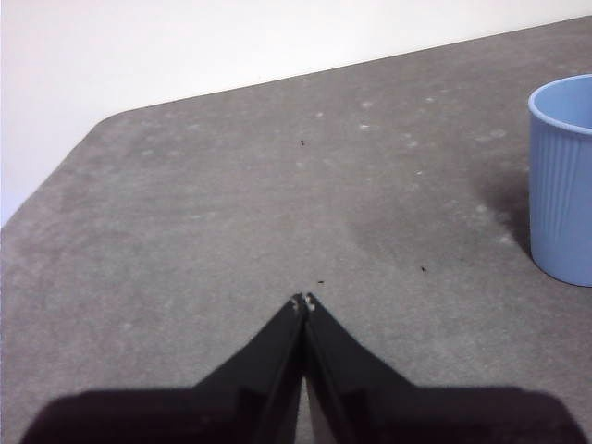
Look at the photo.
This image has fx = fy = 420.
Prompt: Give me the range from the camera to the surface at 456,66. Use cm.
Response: 62.5 centimeters.

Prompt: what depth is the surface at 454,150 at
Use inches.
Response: 16.7 inches.

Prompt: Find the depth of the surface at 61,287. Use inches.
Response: 14.0 inches.

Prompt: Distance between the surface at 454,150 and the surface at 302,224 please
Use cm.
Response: 18.0 centimeters.

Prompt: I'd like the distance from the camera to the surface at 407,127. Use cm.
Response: 48.8 centimeters.

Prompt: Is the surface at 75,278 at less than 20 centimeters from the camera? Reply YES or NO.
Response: NO.

